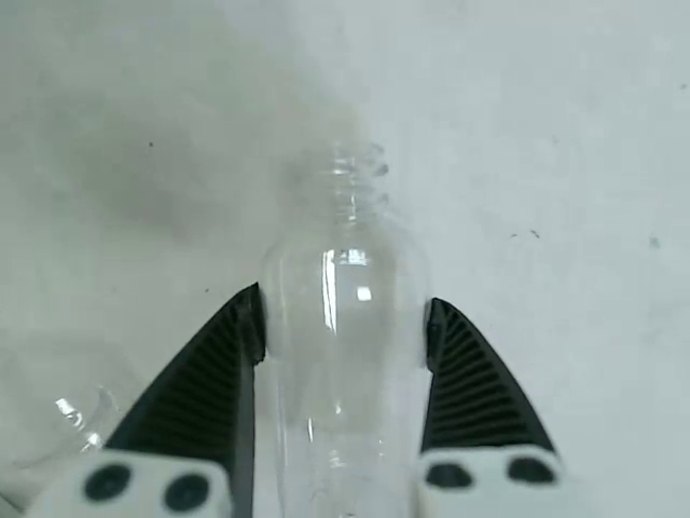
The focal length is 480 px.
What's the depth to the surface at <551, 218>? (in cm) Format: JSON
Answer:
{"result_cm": 14.5}
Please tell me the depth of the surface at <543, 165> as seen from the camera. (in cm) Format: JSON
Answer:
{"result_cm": 13.8}
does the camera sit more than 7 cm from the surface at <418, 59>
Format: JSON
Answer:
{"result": true}
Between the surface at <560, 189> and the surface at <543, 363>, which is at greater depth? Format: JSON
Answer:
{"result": "surface at <543, 363>"}
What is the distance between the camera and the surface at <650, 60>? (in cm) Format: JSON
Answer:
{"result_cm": 12.9}
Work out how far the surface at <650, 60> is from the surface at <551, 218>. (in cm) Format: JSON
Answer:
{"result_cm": 4.8}
